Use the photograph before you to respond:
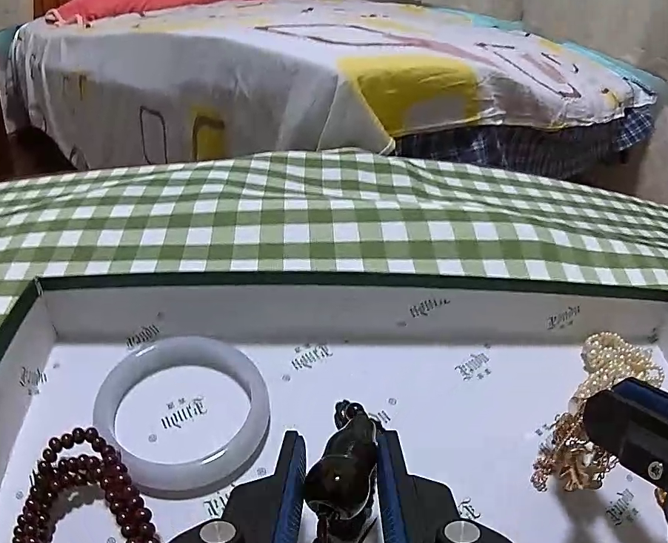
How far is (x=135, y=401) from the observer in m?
0.16

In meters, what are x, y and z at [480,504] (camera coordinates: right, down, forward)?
(0.051, 0.080, 0.138)

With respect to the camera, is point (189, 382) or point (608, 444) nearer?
point (608, 444)

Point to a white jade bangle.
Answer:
(183, 414)

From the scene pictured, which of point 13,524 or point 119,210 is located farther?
point 119,210

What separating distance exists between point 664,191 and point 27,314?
1792mm

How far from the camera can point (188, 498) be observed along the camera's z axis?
0.438 feet

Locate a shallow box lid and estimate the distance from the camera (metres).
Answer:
(42,330), 0.174 metres

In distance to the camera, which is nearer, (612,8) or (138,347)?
(138,347)

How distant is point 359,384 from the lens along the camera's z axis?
0.18m

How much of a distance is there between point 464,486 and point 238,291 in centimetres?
11.5

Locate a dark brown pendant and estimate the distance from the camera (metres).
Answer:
(341, 474), 0.104 metres

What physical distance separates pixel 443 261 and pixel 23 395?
225 millimetres

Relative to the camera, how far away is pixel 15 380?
0.488 feet

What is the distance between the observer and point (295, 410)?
0.17 meters

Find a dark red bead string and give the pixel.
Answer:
[82,500]

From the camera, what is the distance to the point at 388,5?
1612 millimetres

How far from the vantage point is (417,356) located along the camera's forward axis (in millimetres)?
194

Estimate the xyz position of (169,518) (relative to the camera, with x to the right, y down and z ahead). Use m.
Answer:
(-0.055, 0.079, 0.127)

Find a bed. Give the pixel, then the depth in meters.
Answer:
[311, 63], 0.420 meters

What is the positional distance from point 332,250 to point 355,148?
0.18 meters

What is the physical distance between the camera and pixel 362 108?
0.41 metres
